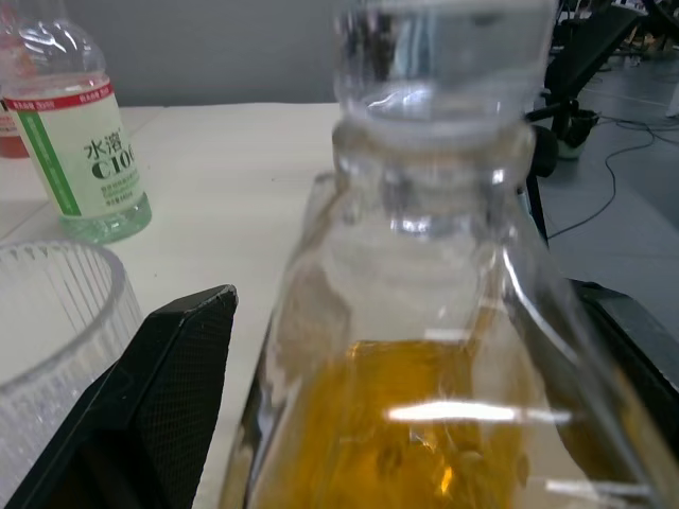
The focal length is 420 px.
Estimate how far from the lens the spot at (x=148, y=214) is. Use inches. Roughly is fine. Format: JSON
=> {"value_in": 13}
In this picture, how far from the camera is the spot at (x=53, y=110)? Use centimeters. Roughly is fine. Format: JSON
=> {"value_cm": 25}
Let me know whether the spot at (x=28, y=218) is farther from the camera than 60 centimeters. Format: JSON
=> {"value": false}
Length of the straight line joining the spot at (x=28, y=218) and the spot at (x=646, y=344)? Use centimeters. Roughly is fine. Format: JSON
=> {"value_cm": 40}
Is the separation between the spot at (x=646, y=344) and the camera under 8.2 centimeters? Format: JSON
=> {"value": true}
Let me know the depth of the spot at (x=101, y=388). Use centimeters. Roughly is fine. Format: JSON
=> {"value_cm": 6}
